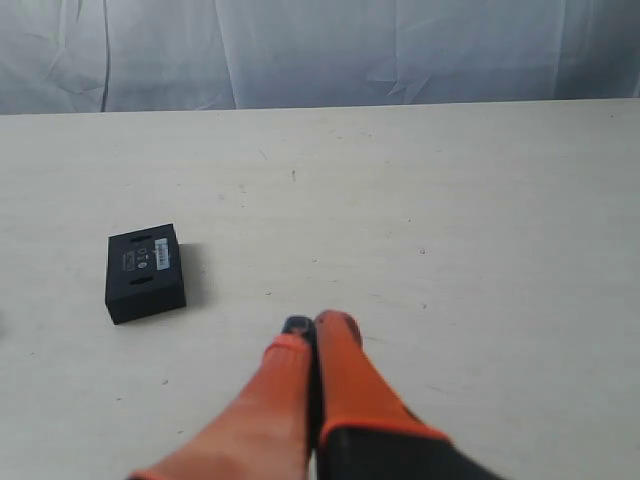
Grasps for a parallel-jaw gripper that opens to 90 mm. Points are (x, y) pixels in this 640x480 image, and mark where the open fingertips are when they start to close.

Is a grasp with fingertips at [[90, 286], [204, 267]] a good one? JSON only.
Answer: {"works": true}

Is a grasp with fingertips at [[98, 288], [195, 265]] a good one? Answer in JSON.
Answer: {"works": true}

